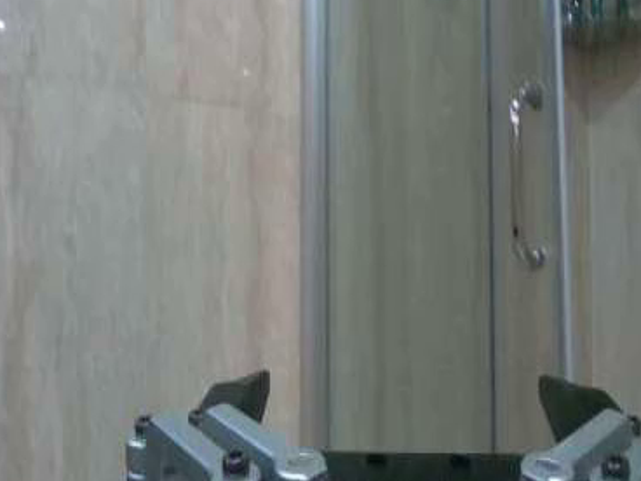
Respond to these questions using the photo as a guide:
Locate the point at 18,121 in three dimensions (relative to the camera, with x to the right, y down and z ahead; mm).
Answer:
(-374, -113, 743)

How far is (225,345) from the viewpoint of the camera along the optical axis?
2.875 feet

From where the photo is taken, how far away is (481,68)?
0.650 m

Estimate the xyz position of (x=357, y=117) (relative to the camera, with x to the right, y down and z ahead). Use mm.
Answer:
(62, -148, 899)

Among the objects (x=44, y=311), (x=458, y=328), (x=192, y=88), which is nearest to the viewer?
(x=458, y=328)

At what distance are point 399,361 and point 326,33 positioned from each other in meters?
0.424

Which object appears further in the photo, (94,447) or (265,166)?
(265,166)

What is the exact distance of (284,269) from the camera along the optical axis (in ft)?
3.033

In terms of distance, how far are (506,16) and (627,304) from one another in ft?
2.898

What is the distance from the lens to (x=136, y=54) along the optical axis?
812 mm

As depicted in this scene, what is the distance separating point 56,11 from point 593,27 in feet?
3.700

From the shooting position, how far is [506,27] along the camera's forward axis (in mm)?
632

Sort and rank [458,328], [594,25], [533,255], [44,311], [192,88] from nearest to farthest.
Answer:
[533,255], [458,328], [44,311], [192,88], [594,25]

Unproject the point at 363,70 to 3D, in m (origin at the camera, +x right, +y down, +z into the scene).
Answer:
(0.069, -0.202, 0.886)

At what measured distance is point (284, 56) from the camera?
92.8cm

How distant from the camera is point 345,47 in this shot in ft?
3.057

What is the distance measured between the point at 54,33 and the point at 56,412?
14.33 inches

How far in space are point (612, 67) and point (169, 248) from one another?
1.106 metres

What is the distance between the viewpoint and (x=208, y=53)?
86.4 centimetres

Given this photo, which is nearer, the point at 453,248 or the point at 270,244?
the point at 453,248

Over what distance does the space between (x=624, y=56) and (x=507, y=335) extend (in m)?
0.954

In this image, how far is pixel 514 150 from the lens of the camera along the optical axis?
23.52 inches
